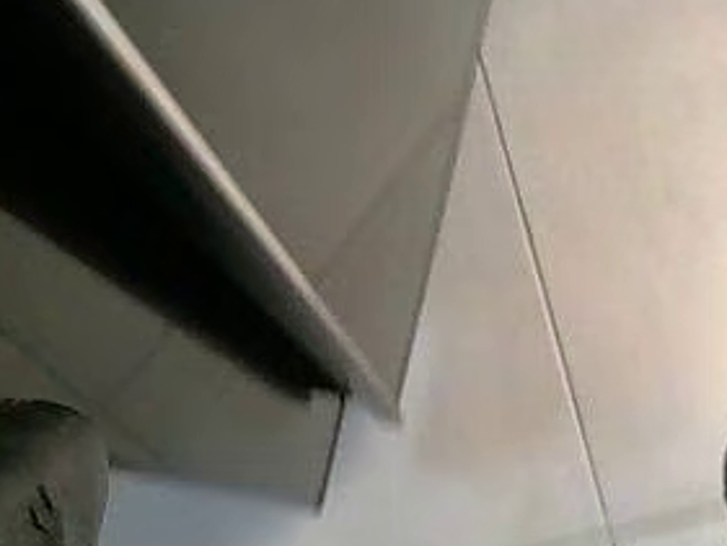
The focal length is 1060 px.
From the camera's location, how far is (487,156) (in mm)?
665

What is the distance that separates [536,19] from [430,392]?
0.786 ft

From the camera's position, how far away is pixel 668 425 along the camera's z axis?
1.965ft

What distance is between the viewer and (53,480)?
0.280 ft

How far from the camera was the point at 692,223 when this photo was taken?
62.7 cm

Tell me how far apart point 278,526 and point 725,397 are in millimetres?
274

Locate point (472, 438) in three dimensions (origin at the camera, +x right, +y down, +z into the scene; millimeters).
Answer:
(65, 99, 626)

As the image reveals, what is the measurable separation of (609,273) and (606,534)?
0.154m

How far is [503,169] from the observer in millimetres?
662

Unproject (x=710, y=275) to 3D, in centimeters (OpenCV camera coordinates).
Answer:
(20.1, 0.2, 61.8)

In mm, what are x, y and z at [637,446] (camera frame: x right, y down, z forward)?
(157, 99, 600)

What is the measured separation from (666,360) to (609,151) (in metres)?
0.131

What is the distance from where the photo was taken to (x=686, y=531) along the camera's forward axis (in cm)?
59.8

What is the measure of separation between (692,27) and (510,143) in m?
0.128

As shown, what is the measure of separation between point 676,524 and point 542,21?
0.315 metres

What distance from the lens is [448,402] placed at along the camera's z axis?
632 millimetres

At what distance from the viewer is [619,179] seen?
0.641 meters

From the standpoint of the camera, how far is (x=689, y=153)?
0.638 metres
